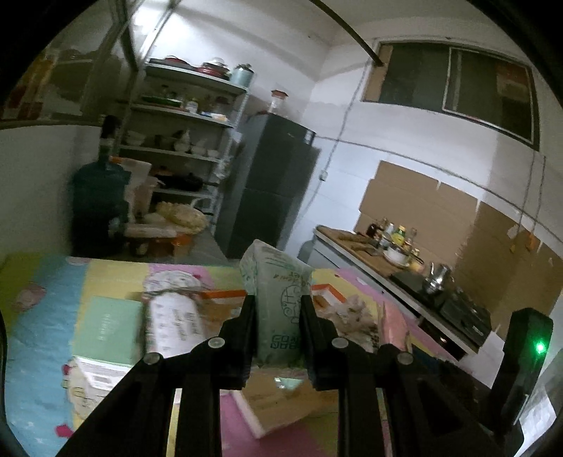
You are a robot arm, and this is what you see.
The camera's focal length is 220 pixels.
Question: If you stretched a string from the spot at pixel 358,247 straight to the spot at pixel 282,154, how long would it be?
A) 1.17 m
B) 1.72 m
Answer: A

Question: quick check: the spot at pixel 251,169 or the spot at pixel 297,404 closer to cam?
A) the spot at pixel 297,404
B) the spot at pixel 251,169
Answer: A

Question: How do the spot at pixel 236,124 and the spot at pixel 334,166 compare, which is closer to the camera?
A) the spot at pixel 236,124
B) the spot at pixel 334,166
Answer: A

Question: What's the camera's distance to the spot at pixel 358,247?
A) 5.16 m
B) 2.53 m
C) 1.24 m
D) 0.61 m
Answer: C

Question: What's the distance to the spot at pixel 282,154 from the camera position?
A) 1.89 m
B) 2.95 m
Answer: A

Question: Tell me the distance from the viewpoint to the spot at pixel 244,130.
A) 0.92 m
B) 2.01 m
Answer: B

Question: What distance separates the spot at pixel 251,169 from the spot at pixel 236,124?
A) 0.27 m
B) 0.45 m
Answer: B

